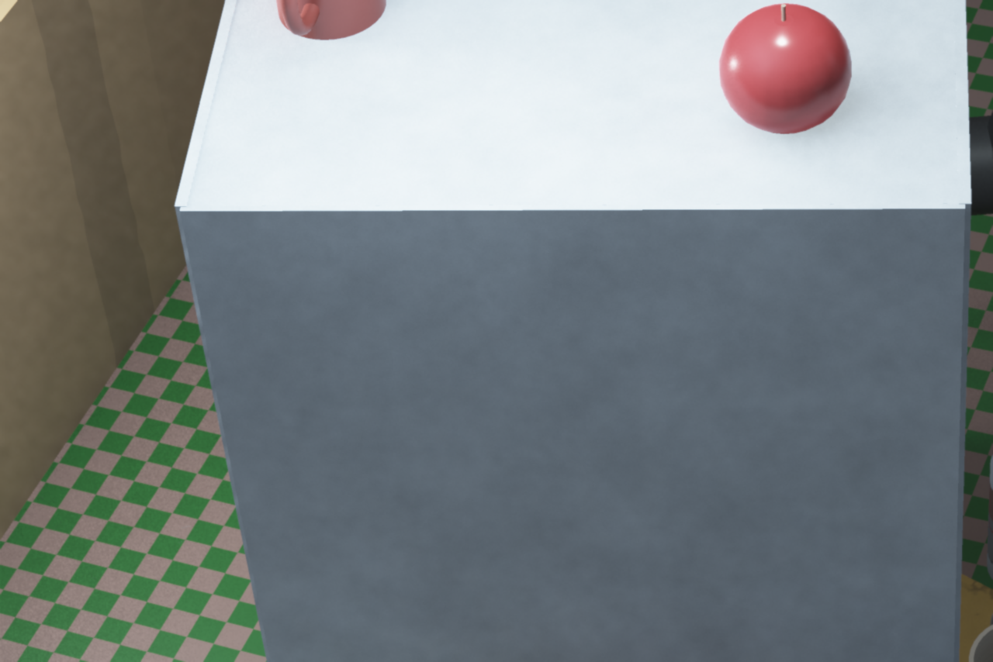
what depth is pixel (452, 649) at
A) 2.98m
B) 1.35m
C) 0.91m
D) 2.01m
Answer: D) 2.01m
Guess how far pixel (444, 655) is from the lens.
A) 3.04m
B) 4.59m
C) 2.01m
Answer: C) 2.01m
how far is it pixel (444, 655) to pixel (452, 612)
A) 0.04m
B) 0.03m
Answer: A) 0.04m
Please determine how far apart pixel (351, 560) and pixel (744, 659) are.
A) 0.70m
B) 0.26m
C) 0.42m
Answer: B) 0.26m
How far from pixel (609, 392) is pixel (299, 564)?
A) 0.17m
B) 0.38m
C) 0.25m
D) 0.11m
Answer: C) 0.25m
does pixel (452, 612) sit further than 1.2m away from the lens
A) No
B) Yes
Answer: B) Yes
